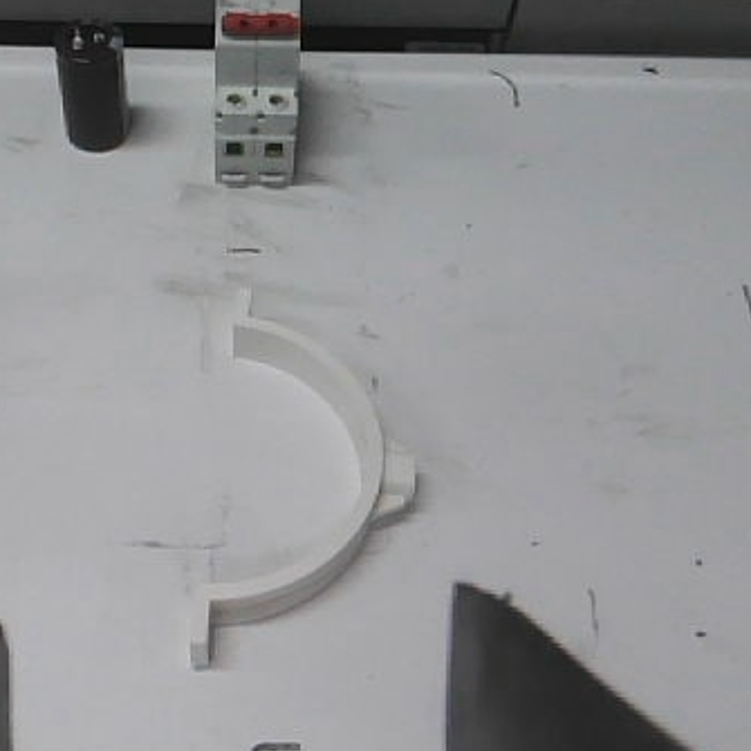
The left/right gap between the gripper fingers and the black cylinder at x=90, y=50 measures 5.9 centimeters to the left.
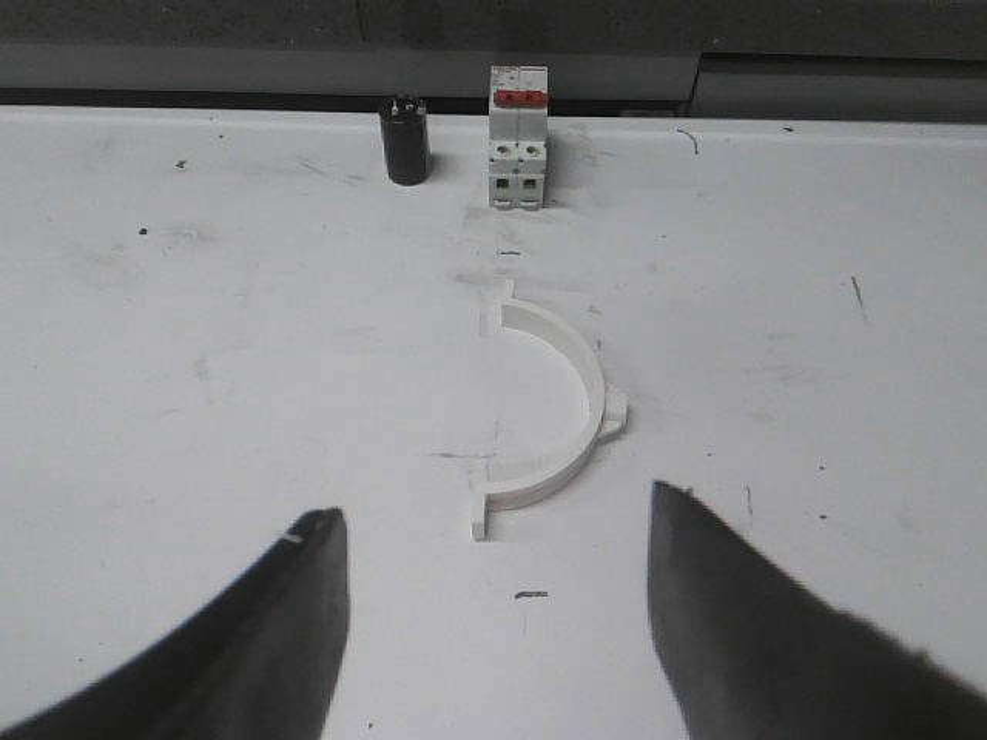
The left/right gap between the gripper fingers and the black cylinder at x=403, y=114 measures 5.9 centimeters to the left.
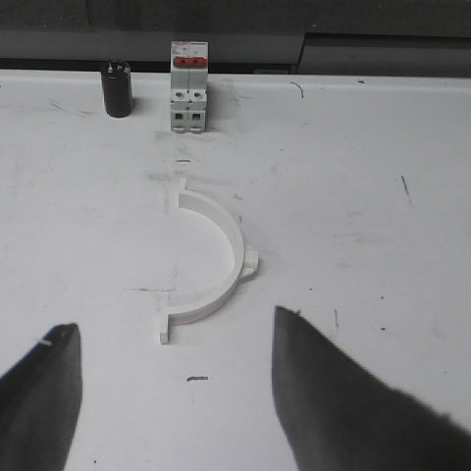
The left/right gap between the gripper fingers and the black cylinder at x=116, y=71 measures 5.9 centimeters to the left.
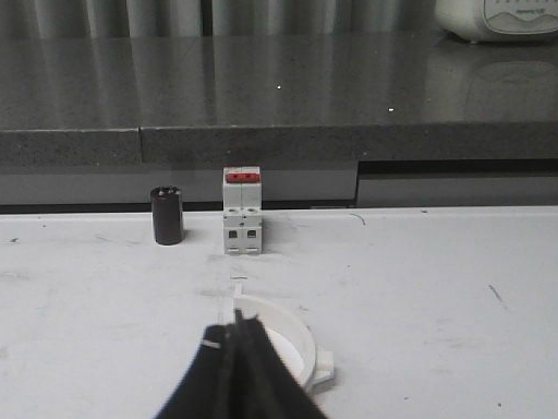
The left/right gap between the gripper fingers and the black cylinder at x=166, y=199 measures 6.3 centimeters to the left.
